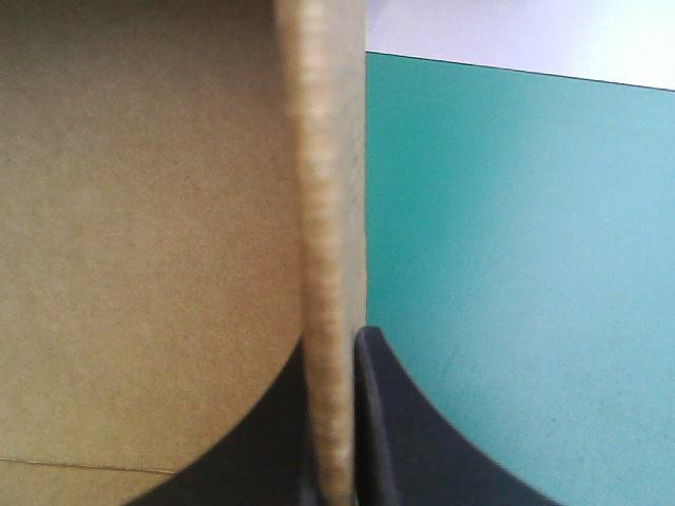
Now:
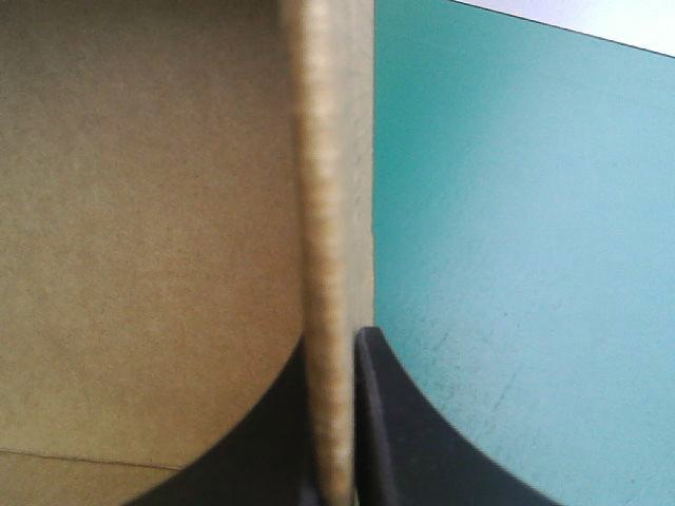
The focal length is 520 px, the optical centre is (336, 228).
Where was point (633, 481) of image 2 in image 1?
[546, 416]
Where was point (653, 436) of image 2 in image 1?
[560, 380]
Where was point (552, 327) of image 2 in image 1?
[479, 304]
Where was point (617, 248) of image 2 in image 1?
[529, 237]
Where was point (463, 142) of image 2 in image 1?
[408, 169]
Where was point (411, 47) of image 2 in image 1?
[366, 99]
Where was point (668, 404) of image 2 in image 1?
[572, 354]
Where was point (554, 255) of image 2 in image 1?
[480, 248]
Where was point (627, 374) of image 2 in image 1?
[538, 334]
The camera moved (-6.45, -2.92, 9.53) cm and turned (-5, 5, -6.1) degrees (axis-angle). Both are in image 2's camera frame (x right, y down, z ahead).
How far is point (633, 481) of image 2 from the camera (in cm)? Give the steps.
Same point in image 1: (546, 416)
Lens distortion: small
Without the rotation = (546, 416) rotated by (5, -5, 6.1) degrees = (473, 379)
Shift in x = 473 - 633 = -160 px
Pixels from centre = 473 - 336 = 137 px
Depth = (focal length × move right - pixels from centre × move ahead) / shift = (520 × (-6.45) - 137 × 9.53) / (-160) = (-3354 - 1305.61) / (-160) = -4659.61 / (-160) = 29.1 cm
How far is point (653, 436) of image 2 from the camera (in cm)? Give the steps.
Same point in image 1: (560, 380)
Lens distortion: small
Without the rotation = (560, 380) rotated by (5, -5, 6.1) degrees = (490, 347)
Shift in x = 490 - 653 = -163 px
Pixels from centre = 490 - 336 = 154 px
Depth = (focal length × move right - pixels from centre × move ahead) / shift = (520 × (-6.45) - 154 × 9.53) / (-163) = (-3354 - 1467.62) / (-163) = -4821.62 / (-163) = 29.6 cm
